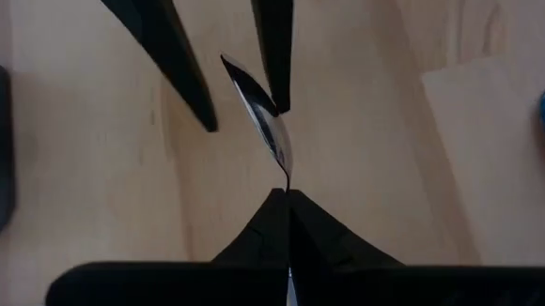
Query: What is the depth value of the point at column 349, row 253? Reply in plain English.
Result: Roughly 63 mm from the viewpoint.
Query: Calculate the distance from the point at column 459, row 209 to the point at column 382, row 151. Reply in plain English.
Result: Close to 44 mm.
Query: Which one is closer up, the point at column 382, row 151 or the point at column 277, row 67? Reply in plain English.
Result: The point at column 277, row 67 is in front.
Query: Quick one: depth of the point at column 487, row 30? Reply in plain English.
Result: Around 158 mm.
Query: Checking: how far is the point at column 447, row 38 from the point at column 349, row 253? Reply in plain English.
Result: I'd say 147 mm.
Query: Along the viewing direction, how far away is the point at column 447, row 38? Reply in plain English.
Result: Around 160 mm.
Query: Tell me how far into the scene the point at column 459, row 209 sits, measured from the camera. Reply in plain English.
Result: Depth: 145 mm.
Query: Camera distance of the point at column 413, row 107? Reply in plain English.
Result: The camera is 157 mm from the point at column 413, row 107.
